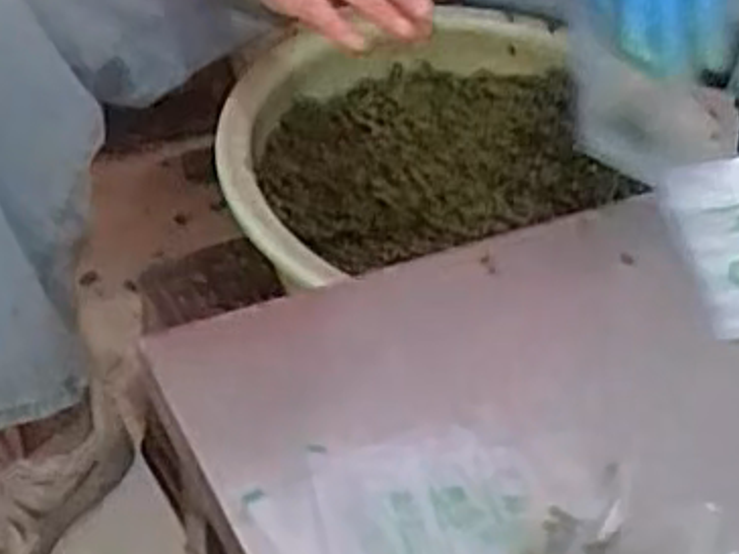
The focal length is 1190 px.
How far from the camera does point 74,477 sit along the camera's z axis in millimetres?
1030

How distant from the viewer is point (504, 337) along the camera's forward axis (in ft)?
2.10

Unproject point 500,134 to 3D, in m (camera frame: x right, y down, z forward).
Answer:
(0.106, -0.115, 0.983)

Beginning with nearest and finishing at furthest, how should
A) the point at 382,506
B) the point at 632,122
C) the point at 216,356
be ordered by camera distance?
the point at 382,506 < the point at 216,356 < the point at 632,122

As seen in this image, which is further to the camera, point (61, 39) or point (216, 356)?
point (61, 39)

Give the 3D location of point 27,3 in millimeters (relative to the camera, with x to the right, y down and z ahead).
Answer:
(-231, -185, 805)

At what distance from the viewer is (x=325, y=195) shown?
894 mm

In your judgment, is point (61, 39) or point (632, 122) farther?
point (61, 39)

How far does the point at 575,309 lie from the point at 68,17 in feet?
1.37

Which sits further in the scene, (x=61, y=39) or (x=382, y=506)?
(x=61, y=39)

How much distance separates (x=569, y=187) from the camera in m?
0.93

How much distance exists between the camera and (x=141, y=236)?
140.4 centimetres

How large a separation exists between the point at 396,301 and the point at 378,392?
66mm

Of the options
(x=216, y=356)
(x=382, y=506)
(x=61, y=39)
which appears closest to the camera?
(x=382, y=506)

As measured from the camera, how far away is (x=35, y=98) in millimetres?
836

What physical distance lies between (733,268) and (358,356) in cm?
23.1

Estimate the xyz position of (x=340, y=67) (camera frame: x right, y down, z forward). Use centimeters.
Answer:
(-2.6, -17.8, 102.6)

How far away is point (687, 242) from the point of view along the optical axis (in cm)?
70.4

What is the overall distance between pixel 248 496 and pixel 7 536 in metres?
0.50

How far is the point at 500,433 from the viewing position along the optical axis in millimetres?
593

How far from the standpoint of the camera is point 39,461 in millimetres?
979

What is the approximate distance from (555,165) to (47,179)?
38.9cm

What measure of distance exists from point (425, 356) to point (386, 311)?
0.121 ft
